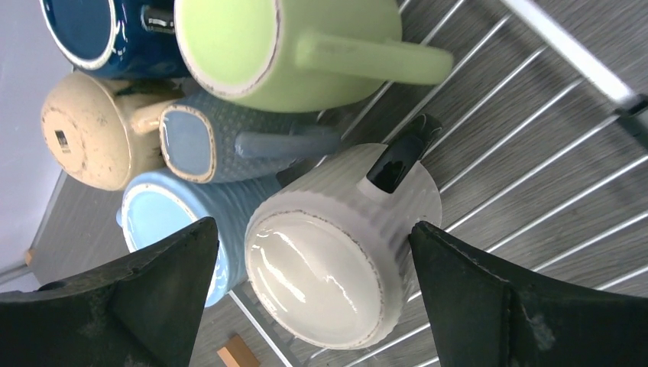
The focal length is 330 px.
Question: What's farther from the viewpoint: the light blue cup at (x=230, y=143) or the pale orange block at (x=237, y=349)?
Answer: The pale orange block.

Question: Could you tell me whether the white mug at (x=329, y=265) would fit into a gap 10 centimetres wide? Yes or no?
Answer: Yes.

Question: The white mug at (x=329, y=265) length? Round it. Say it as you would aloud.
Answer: Eleven centimetres.

